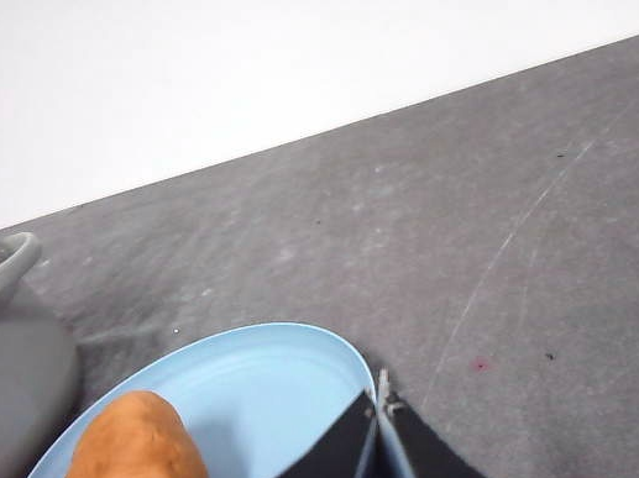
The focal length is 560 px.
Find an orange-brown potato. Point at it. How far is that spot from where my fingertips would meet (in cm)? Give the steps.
Where the fingertips would meet: at (379, 402), depth ≈ 13.4 cm
Orange-brown potato: at (137, 460), depth ≈ 24.5 cm
Forward = object depth - fingertip depth = 24.5 - 13.4 = 11.1 cm
Right of the fingertips ≈ -10.6 cm
Down from the fingertips ≈ 4.7 cm
Total distance = sqrt(forward^2 + right^2 + down^2) = sqrt(11.1^2 + (-10.6)^2 + 4.7^2) = 16.1 cm
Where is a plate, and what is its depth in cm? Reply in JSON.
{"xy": [255, 392], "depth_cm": 33.9}
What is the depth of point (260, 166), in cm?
72.3
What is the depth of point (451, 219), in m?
0.445
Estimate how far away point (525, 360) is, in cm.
29.6
